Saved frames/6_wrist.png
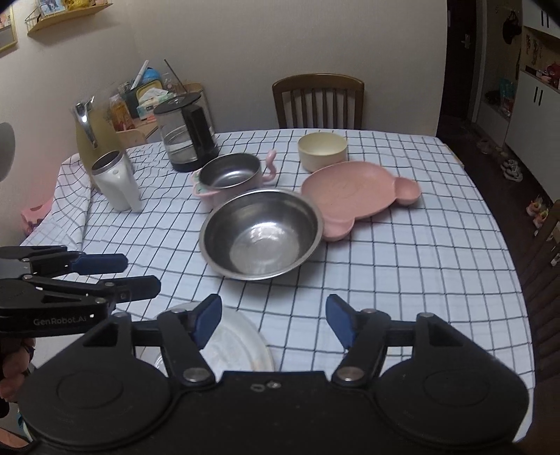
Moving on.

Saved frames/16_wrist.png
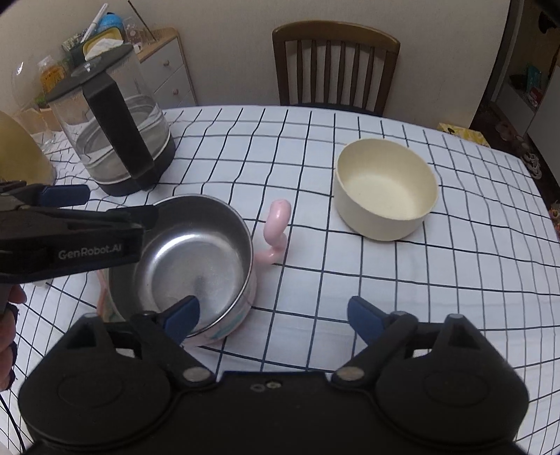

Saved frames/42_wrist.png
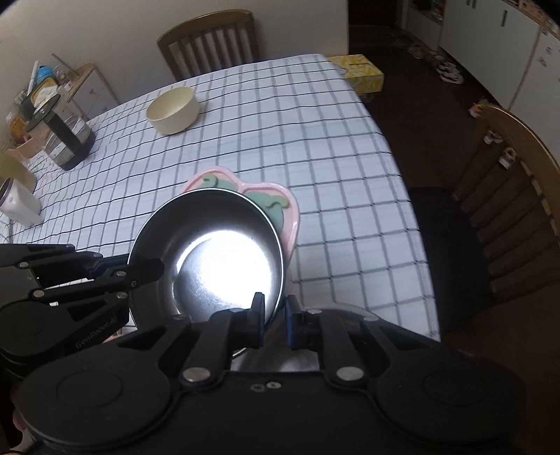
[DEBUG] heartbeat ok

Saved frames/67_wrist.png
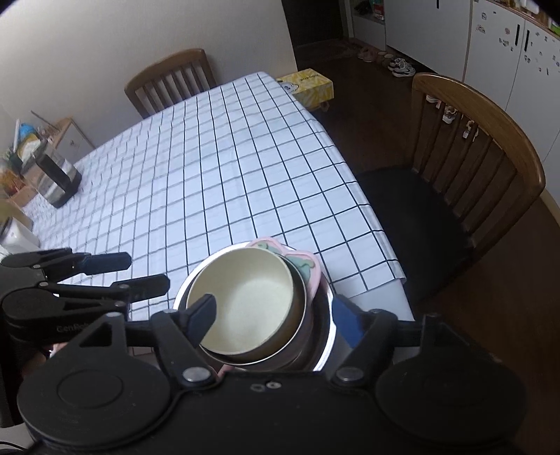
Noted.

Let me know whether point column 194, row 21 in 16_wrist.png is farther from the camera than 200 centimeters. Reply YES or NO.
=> NO.
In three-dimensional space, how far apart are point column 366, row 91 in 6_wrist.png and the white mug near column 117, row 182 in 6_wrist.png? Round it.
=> 119 centimeters
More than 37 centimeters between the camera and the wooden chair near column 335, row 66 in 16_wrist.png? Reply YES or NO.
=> YES.
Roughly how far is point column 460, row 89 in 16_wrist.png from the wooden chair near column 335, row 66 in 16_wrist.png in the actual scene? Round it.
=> I'd say 54 centimeters.
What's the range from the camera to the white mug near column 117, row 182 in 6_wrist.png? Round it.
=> Estimated at 48 centimeters.
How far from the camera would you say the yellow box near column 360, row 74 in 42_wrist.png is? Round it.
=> It's roughly 100 centimeters from the lens.
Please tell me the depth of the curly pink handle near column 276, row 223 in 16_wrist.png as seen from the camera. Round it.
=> It's roughly 20 centimeters from the lens.
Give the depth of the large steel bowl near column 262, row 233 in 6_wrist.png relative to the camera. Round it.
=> Maybe 45 centimeters.
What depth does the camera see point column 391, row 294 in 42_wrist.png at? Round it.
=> Close to 29 centimeters.
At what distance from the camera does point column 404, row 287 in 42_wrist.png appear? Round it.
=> The depth is 29 centimeters.
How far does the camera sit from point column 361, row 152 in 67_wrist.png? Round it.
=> 140 centimeters.
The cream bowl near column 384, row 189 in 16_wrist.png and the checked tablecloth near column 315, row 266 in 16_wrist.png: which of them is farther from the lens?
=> The more distant is the cream bowl.
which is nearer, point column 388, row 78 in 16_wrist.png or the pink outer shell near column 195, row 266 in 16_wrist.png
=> The pink outer shell near column 195, row 266 in 16_wrist.png.
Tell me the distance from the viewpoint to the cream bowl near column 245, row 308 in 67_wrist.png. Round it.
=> I'd estimate 26 centimeters.
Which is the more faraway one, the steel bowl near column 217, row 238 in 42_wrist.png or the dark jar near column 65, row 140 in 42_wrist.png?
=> The more distant is the dark jar.
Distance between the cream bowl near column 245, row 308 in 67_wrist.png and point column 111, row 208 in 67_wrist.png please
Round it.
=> Straight line: 44 centimeters.
